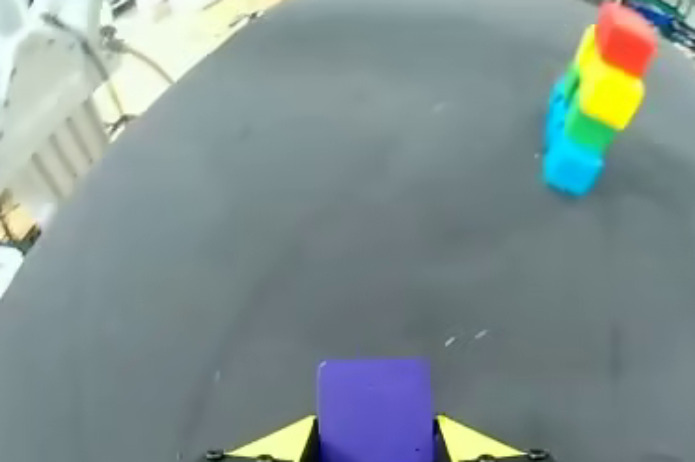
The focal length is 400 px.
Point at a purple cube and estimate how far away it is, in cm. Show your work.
Location: (375, 414)
Edges: (317, 414), (433, 414)
Size in pixels = 433 - 317 = 116 px
Real size ≈ 2.9 cm
Distance = focal length * real size / size in pixels = 400 * 2.9 / 116 = 10.0 cm
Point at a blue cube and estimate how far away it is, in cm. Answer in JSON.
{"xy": [571, 166], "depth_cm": 23.5}
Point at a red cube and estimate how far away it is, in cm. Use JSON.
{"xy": [625, 36], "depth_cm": 16.6}
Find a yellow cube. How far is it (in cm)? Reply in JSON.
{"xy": [612, 95], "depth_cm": 18.9}
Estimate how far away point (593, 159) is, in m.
0.23
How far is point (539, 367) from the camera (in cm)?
18.7
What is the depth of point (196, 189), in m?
0.23
